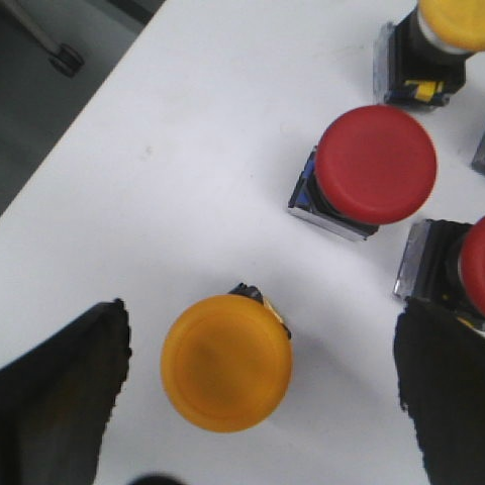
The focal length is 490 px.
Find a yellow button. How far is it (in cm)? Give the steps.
Pixel: (226, 358)
Opposite edges: (226, 295), (226, 431)
Apparent span = 431 - 295 = 136 px
True span ~ 3.8 cm
Distance from the camera = focal length * true span / apparent span = 490 * 3.8 / 136 = 13.7 cm
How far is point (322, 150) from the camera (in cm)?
15.3
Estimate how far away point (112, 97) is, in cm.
22.7
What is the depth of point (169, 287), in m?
0.218
